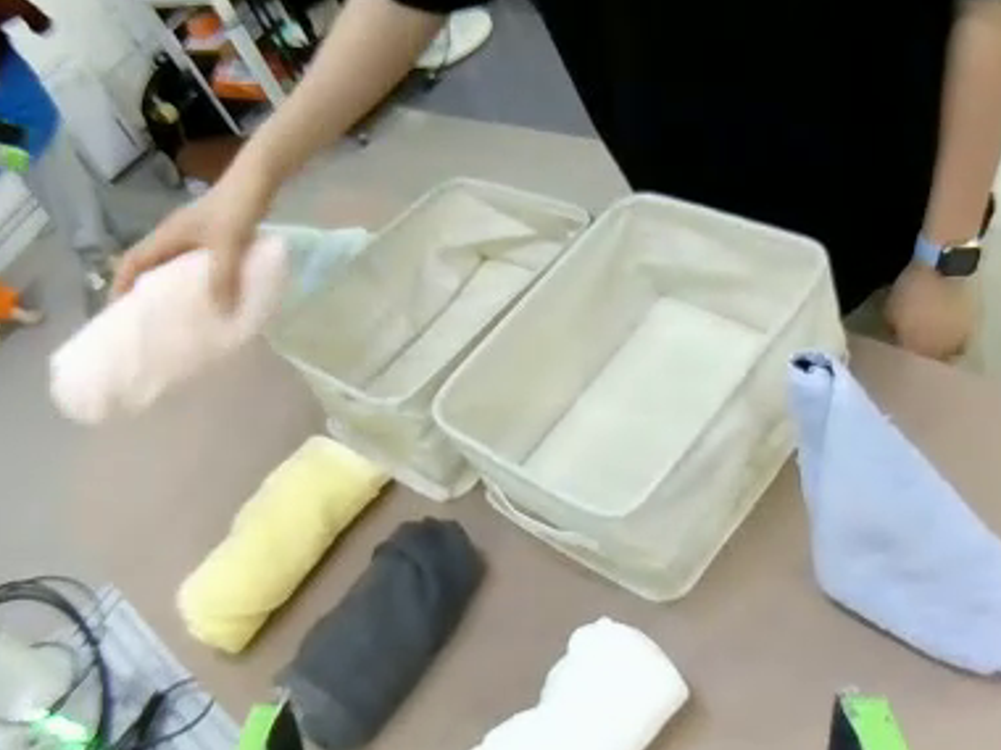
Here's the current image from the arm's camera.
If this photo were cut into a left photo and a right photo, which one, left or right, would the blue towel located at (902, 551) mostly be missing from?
Left
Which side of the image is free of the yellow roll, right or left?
Right
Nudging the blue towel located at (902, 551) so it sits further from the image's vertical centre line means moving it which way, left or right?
Right
